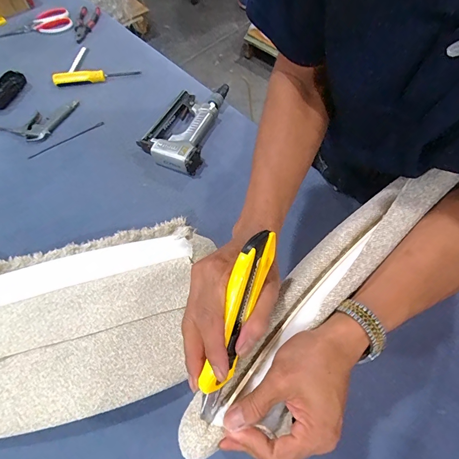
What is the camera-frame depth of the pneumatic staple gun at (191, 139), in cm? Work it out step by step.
Opposite edges: (224, 84), (190, 176)
Physical size across the view ≈ 20.6 cm
Size in pixels = sqrt((224 - 190)^2 + (176 - 84)^2) = 98 px
Focal length ≈ 310 px
Depth = focal length * physical size / size in pixels = 310 * 20.6 / 98 = 65.2 cm
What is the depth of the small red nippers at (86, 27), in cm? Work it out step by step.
Opposite edges: (100, 9), (75, 38)
Physical size across the view ≈ 10.0 cm
Size in pixels = sqrt((100 - 75)^2 + (38 - 9)^2) = 38 px
Depth = focal length * physical size / size in pixels = 310 * 10.0 / 38 = 81.6 cm
